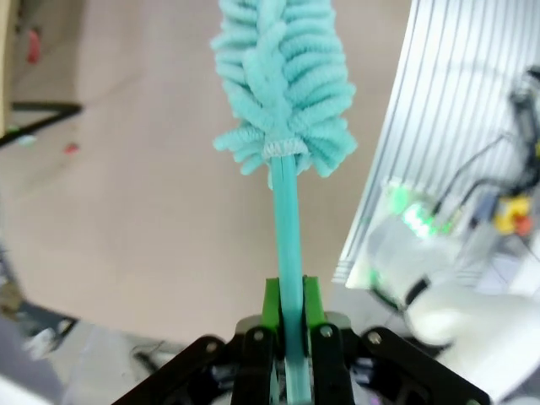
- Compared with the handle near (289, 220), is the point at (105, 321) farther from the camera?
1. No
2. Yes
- 2.
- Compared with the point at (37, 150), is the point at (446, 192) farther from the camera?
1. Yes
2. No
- 1.
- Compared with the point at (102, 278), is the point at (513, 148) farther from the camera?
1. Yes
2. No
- 1.
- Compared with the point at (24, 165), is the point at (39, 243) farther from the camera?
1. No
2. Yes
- 2.
